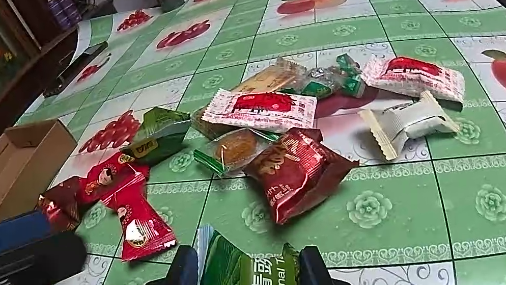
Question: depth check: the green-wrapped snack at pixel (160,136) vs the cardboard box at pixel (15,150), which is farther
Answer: the cardboard box

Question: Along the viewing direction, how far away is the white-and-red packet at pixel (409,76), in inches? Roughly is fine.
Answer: 7 in

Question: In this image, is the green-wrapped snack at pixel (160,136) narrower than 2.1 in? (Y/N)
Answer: Y

